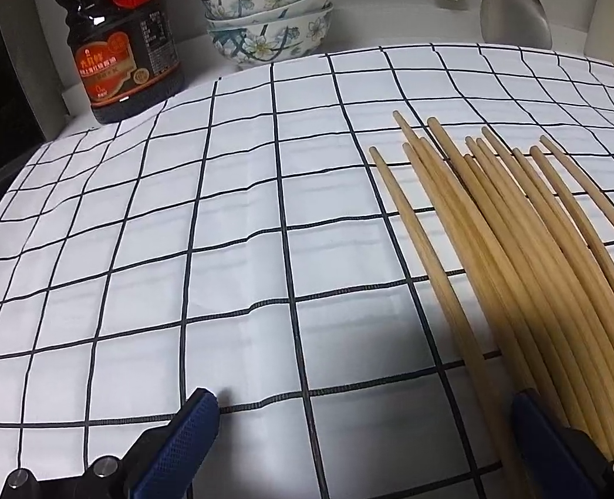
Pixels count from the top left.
Guess how far the surface at (464,51) is from the lens. Answer in centimetres. Leave out the unit.
Answer:
26.5
Depth to the surface at (411,191), please. Answer in centimetres. Leave out the unit.
Answer:
17.2
How much further from the camera does the surface at (155,293) appear to be than the surface at (218,403), in centimetres? Leave out the unit.
Answer:
4.1
Is the checked cloth at (188,251) in excess of 36 cm from the lens? (Y/N)
Answer:
N
Tell me whether the surface at (466,420) is closer to the camera than the surface at (202,260). (Y/N)
Answer:
Y
In this picture, how far from the camera is the surface at (424,176), in centimetres? Leave out the unit.
Answer:
17.5
